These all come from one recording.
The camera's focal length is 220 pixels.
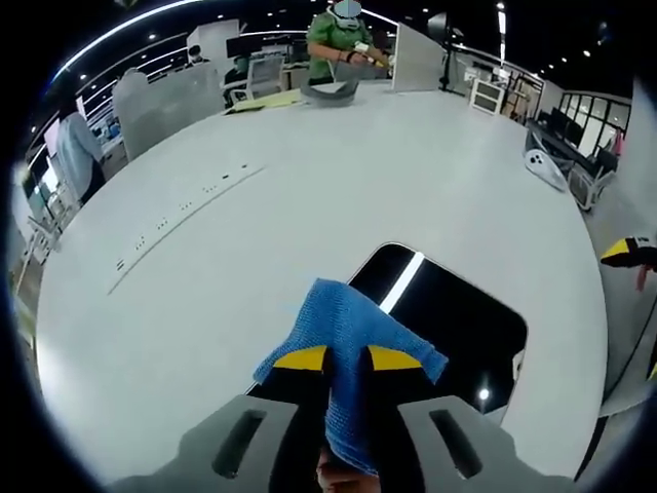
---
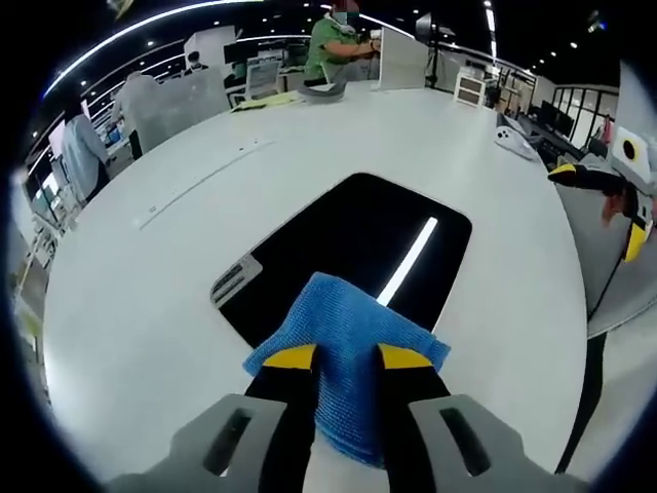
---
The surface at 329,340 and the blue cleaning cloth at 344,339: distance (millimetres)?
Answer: 9 millimeters.
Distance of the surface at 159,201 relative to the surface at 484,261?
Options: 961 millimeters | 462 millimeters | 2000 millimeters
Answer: 462 millimeters
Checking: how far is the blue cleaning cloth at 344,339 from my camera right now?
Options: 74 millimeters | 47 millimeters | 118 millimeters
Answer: 118 millimeters
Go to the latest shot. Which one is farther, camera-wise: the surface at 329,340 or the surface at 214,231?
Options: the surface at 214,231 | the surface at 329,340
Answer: the surface at 214,231
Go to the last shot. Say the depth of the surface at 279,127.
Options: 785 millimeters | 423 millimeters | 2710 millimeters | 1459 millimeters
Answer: 423 millimeters
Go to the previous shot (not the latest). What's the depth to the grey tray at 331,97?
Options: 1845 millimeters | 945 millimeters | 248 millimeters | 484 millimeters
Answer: 484 millimeters
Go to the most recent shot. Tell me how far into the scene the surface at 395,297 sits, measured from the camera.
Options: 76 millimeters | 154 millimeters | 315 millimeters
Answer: 154 millimeters
